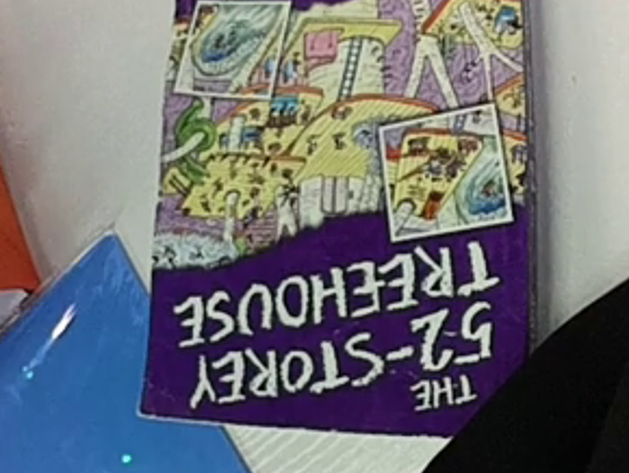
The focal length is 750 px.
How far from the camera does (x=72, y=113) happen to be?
0.33m

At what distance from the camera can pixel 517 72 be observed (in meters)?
0.23

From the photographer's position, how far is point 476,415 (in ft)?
0.64

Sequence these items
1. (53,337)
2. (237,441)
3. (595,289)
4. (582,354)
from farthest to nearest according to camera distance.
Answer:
(53,337) > (237,441) > (595,289) > (582,354)

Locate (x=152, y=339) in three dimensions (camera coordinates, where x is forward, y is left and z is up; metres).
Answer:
(0.259, 0.057, -0.036)

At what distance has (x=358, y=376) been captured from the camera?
229 millimetres

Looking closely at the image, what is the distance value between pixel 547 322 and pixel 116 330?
16.9 centimetres

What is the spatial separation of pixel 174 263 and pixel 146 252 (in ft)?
0.13

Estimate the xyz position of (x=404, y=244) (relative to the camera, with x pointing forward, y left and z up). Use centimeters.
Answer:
(23.1, -2.8, -0.2)

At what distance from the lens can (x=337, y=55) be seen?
0.831 ft

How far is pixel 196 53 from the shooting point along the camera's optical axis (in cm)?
27.6

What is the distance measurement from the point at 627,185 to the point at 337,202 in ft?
0.31

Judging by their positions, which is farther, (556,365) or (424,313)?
(424,313)

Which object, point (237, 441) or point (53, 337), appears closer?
point (237, 441)

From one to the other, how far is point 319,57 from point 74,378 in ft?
0.54

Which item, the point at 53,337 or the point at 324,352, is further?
the point at 53,337

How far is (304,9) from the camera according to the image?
262mm

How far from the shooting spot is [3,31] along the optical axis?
1.204 feet

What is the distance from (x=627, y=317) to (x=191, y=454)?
16.6 cm

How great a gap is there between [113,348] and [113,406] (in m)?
0.02

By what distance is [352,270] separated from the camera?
0.775 ft

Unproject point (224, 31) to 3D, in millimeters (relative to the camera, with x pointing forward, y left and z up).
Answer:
(273, 34, 77)

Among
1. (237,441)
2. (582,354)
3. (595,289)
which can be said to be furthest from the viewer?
(237,441)
